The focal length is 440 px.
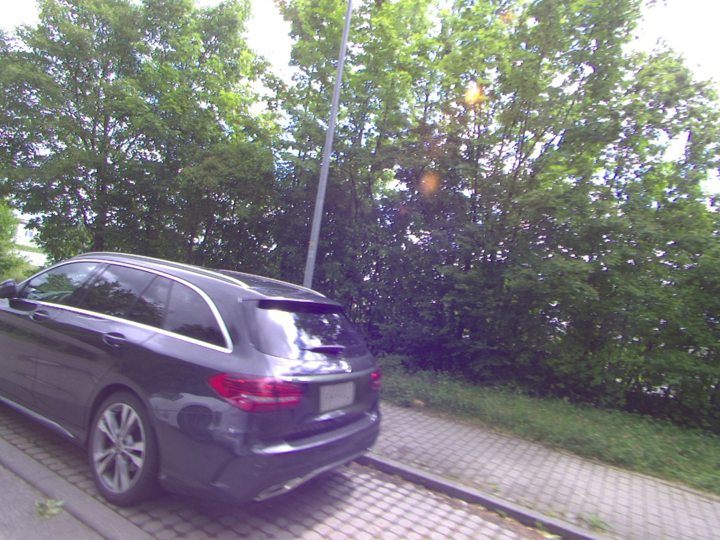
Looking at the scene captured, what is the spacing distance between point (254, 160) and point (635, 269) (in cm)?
688

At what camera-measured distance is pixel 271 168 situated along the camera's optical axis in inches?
329

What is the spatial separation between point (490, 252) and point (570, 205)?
1294mm

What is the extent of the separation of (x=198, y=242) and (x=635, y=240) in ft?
33.3

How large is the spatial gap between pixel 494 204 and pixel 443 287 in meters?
1.70

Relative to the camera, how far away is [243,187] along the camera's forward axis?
365 inches

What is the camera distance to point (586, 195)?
706 cm

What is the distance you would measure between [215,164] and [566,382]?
7786 millimetres

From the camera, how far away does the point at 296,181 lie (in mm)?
10539

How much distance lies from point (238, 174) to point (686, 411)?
8.64 m

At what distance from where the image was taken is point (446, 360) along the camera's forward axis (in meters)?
8.17

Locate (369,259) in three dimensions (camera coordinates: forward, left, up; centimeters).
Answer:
(922, -20, 20)

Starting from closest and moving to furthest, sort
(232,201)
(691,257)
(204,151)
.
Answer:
(691,257)
(232,201)
(204,151)

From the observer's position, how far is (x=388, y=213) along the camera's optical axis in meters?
7.72

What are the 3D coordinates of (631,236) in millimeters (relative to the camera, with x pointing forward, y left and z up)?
(7173, -4385, 516)

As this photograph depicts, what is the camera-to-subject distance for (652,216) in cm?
669

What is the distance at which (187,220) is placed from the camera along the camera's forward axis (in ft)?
33.4

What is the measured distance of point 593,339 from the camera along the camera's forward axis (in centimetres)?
783

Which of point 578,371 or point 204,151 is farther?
point 204,151

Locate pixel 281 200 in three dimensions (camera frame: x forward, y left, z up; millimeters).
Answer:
(8869, 1550, 1325)

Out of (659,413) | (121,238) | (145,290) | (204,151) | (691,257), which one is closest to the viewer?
(145,290)

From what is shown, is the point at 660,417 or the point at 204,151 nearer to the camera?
the point at 660,417

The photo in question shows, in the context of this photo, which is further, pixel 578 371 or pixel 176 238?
pixel 176 238
